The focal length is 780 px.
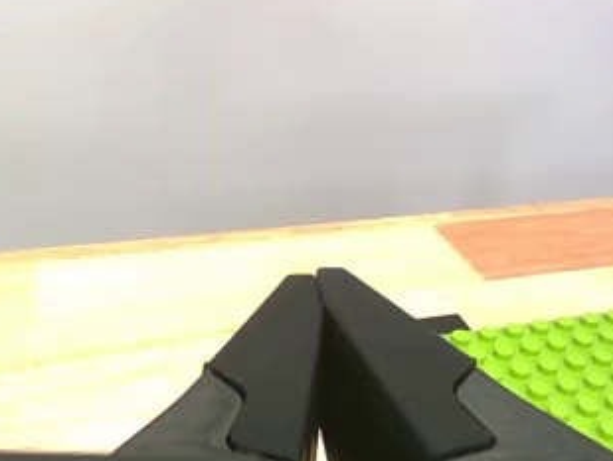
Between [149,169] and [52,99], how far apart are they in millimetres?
160

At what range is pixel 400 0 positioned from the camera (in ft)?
3.389

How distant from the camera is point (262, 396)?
0.226 ft

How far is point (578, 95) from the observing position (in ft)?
3.905

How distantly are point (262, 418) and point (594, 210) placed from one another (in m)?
0.567

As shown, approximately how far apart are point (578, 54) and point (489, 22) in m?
0.161

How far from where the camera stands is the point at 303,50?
3.354ft

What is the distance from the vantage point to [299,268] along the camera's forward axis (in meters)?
0.486

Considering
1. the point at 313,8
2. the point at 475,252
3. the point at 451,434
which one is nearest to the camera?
the point at 451,434

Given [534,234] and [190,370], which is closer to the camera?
[190,370]

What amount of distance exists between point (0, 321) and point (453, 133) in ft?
2.811

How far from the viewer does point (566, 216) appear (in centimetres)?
57.9

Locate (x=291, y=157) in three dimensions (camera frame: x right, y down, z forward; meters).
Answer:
(-0.022, -0.104, 1.091)

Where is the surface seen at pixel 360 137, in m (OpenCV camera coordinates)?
(0.076, -0.133, 1.111)

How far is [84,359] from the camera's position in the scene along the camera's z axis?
0.390 metres

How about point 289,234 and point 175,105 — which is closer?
point 289,234

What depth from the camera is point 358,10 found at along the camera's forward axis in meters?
1.022

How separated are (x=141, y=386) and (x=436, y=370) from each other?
0.318 metres

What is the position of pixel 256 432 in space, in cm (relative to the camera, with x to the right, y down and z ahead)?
(-0.4, 1.6, 6.2)

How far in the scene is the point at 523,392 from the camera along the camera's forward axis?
393mm

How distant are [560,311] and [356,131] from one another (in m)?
0.675

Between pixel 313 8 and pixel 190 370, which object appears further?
pixel 313 8

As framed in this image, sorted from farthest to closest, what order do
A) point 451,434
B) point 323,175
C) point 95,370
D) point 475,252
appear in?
point 323,175
point 475,252
point 95,370
point 451,434
